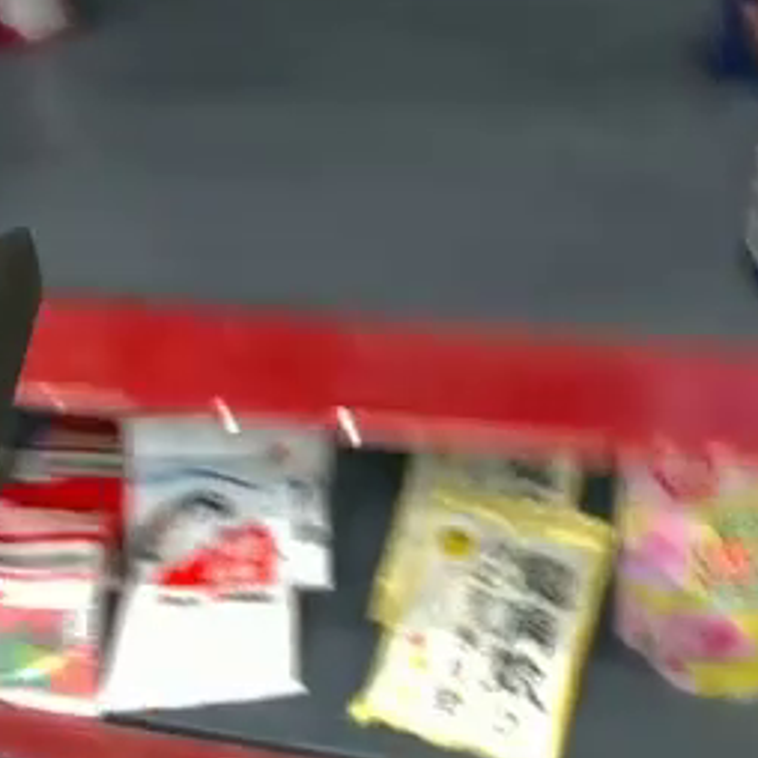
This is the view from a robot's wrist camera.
the shelf at (368, 117) depth (from camera): 43.2cm
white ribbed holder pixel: not in this picture
pixel of the packets: (487, 598)
